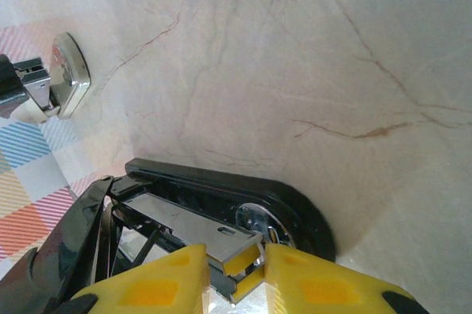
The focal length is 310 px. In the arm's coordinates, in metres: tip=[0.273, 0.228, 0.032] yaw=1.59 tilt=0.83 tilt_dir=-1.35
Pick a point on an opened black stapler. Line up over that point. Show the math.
Opened black stapler: pixel (299, 209)
Spot straight below the gripper: (237, 260)
Offset right in the picture ≈ 0.007 m
Offset up in the picture ≈ 0.013 m
Picture right, in the arm's axes = (cos(yaw), sin(yaw)) = (cos(1.59), sin(1.59)) = (-0.019, 1.000)
Picture up, in the arm's axes = (-sin(yaw), cos(yaw)) = (-1.000, -0.019)
Move = offset right × picture right + offset up × picture up = 0.007 × (-0.019, 1.000) + 0.013 × (-1.000, -0.019) = (-0.013, 0.007) m
Target = tip + move = (0.273, 0.228) + (-0.013, 0.007) = (0.260, 0.235) m
Distance to move = √((-0.013)² + 0.007²) = 0.015 m
Already lined up (within 0.02 m)? 0.015 < 0.02, so yes
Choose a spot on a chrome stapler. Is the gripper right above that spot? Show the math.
Chrome stapler: pixel (58, 80)
Spot straight below the gripper: (237, 260)
Offset right in the picture ≈ -0.212 m
Offset up in the picture ≈ -0.010 m (measured in the arm's xy plane; from this camera angle, the point appears above the landing spot)
Picture right, in the arm's axes = (cos(yaw), sin(yaw)) = (cos(1.59), sin(1.59)) = (-0.019, 1.000)
Picture up, in the arm's axes = (-sin(yaw), cos(yaw)) = (-1.000, -0.019)
Move = offset right × picture right + offset up × picture up = -0.212 × (-0.019, 1.000) + (-0.010) × (-1.000, -0.019) = (0.014, -0.212) m
Target = tip + move = (0.273, 0.228) + (0.014, -0.212) = (0.287, 0.016) m
Distance to move = √(0.014² + (-0.212)²) = 0.212 m
Lined up (within 0.02 m)? 0.212 ≥ 0.02, so no
